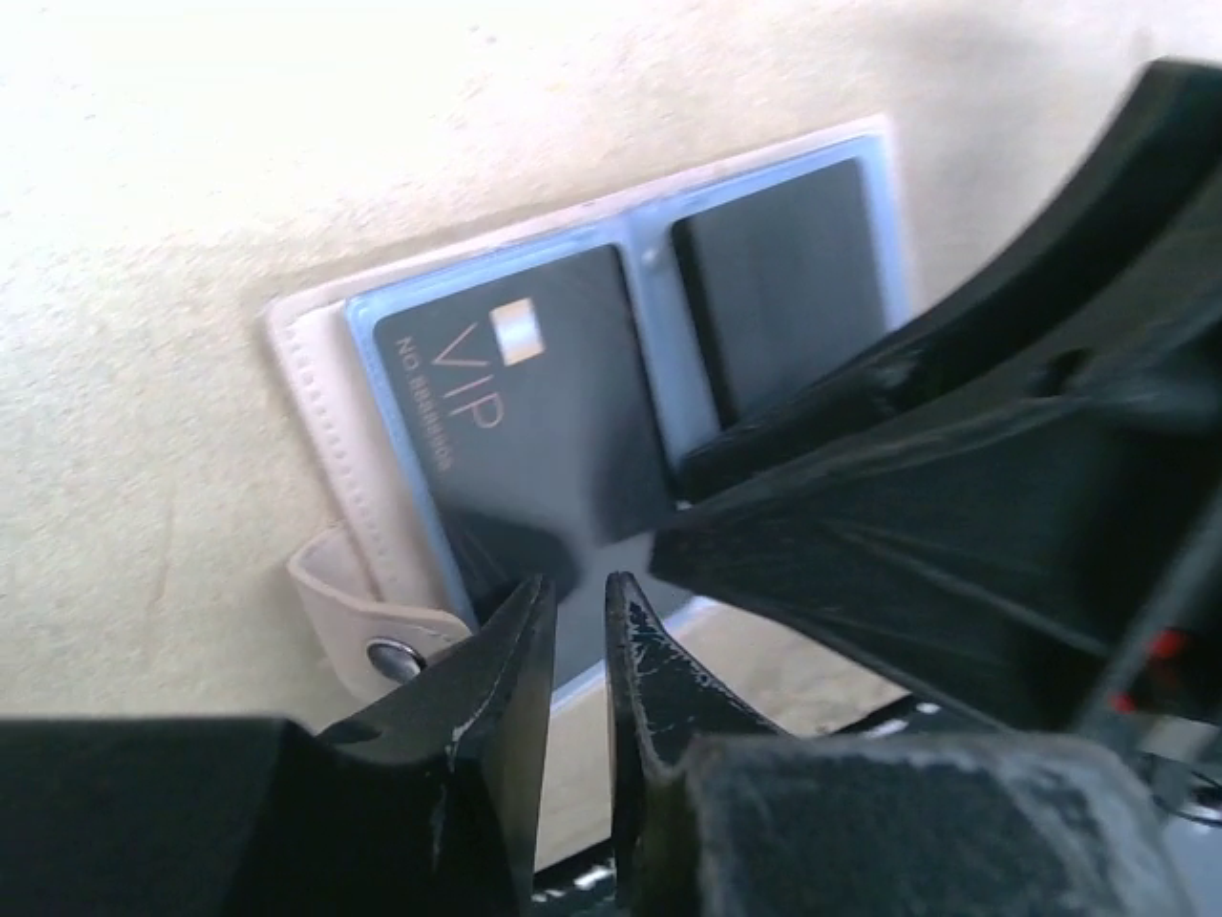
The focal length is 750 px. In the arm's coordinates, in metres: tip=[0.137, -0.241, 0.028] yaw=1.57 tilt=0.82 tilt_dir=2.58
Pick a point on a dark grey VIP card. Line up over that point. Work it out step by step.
Dark grey VIP card: at (516, 371)
Where the gripper would land: (551, 572)
Error right in the image ≈ -0.008 m
Error up in the image ≈ 0.043 m
Image right, in the arm's axes = (cos(yaw), sin(yaw)) = (cos(1.57), sin(1.57)) = (0.001, 1.000)
Image up, in the arm's axes = (-sin(yaw), cos(yaw)) = (-1.000, 0.001)
Move = error right · image right + error up · image up = -0.008 · (0.001, 1.000) + 0.043 · (-1.000, 0.001) = (-0.043, -0.008) m
Target = tip + move = (0.137, -0.241) + (-0.043, -0.008) = (0.094, -0.249) m
Length of the move = √((-0.043)² + (-0.008)²) = 0.044 m
Lined up to begin with (within 0.02 m)? 0.044 ≥ 0.02, so no
